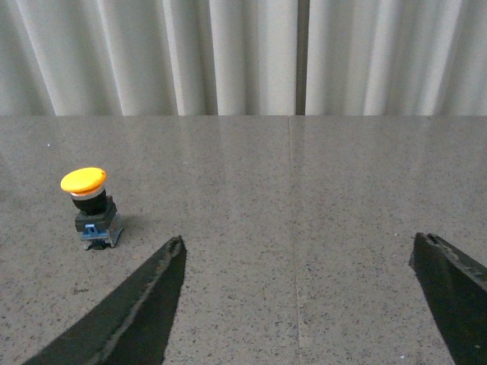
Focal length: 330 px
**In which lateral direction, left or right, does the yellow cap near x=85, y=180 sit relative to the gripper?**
Left.

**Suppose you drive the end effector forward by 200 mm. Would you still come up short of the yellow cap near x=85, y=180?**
No.

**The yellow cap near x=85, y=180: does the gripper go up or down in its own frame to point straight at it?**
Down.

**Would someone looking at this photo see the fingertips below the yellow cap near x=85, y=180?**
Yes.

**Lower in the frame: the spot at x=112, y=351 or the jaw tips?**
The spot at x=112, y=351.

